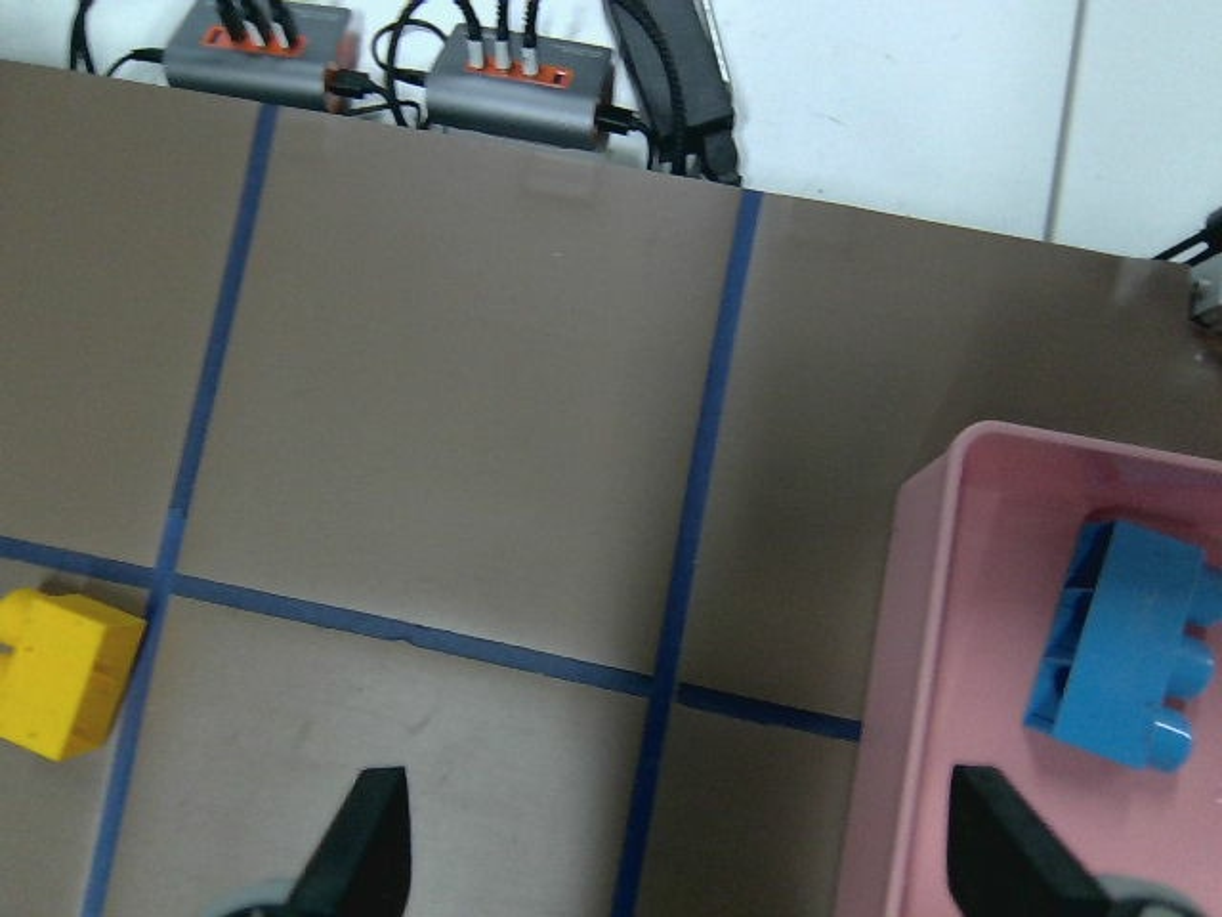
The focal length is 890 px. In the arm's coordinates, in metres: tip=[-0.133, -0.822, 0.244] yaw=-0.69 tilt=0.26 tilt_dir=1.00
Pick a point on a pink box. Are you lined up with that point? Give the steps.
Pink box: at (990, 516)
Spot straight below the gripper: (668, 665)
Offset right in the picture: about 0.147 m
Offset up in the picture: about 0.063 m
Picture right, in the arm's axes = (cos(yaw), sin(yaw)) = (cos(-0.69), sin(-0.69)) = (0.771, -0.637)
Picture up, in the arm's axes = (-sin(yaw), cos(yaw)) = (0.637, 0.771)
Move = offset right * picture right + offset up * picture up = 0.147 * (0.771, -0.637) + 0.063 * (0.637, 0.771) = (0.153, -0.045) m
Goal = tip + move = (-0.133, -0.822) + (0.153, -0.045) = (0.020, -0.867) m
Distance to move = sqrt(0.153^2 + (-0.045)^2) = 0.159 m
Lined up (within 0.02 m)? 0.159 >= 0.02, so no
